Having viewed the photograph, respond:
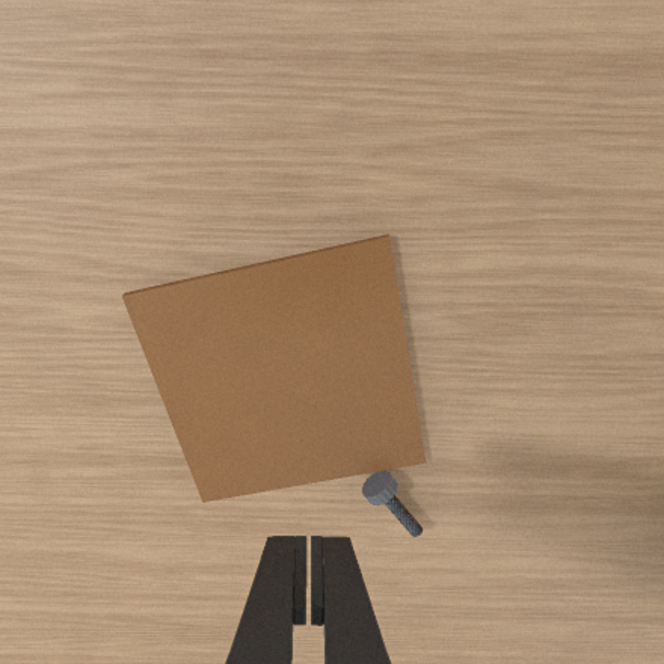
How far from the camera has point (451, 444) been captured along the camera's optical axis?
0.199 m

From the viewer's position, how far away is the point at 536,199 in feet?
0.547

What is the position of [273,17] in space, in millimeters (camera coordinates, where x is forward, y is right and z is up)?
(146, -14, 77)

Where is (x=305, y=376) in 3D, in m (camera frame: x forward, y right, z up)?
(0.183, -0.009, -0.014)

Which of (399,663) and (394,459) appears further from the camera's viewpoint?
(399,663)

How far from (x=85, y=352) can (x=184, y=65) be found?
9.0cm

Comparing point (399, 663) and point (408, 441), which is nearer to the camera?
point (408, 441)

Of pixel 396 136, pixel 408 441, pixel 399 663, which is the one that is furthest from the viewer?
pixel 399 663

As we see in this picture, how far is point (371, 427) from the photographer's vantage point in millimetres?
191

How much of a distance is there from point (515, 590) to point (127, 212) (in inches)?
7.97

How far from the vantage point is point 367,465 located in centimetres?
19.8

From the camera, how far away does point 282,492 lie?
205 mm

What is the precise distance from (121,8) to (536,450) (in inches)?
7.15

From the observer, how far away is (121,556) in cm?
21.5

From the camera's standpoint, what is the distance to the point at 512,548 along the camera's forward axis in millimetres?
220

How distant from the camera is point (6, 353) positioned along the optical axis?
179mm
